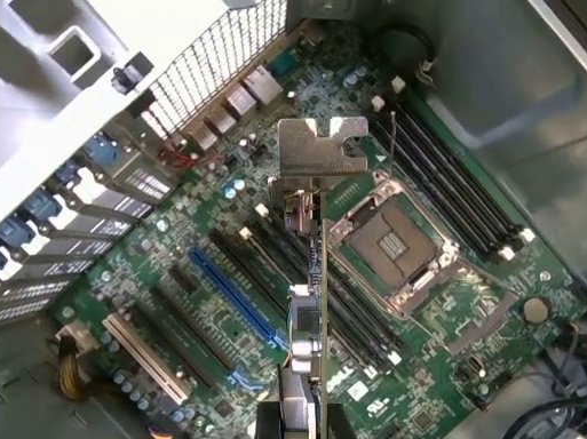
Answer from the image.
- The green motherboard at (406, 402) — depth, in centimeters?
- 35.1 centimeters
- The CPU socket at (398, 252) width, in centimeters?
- 8.5 centimeters
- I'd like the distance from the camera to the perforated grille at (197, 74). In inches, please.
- 9.9 inches
